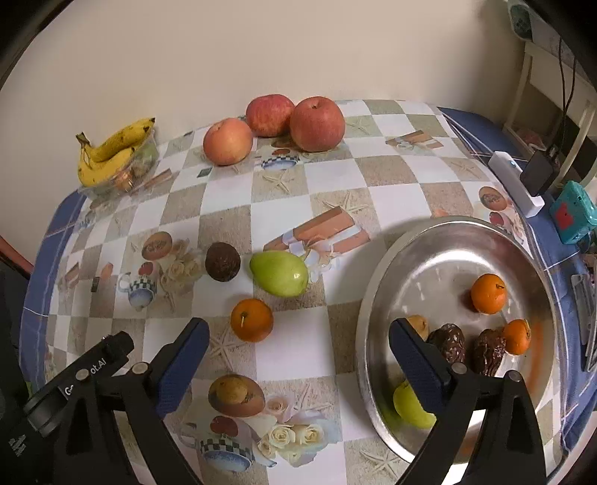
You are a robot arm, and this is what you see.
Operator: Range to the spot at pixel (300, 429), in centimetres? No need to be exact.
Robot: 15 centimetres
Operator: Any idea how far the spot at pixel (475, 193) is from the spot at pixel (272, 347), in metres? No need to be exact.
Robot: 0.30 metres
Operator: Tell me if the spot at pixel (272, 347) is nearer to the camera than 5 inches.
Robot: nope
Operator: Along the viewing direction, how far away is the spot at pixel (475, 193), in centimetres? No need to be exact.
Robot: 22 centimetres
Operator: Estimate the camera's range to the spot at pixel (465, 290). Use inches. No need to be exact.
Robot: 7 inches
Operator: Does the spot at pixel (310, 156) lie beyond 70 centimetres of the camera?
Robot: nope
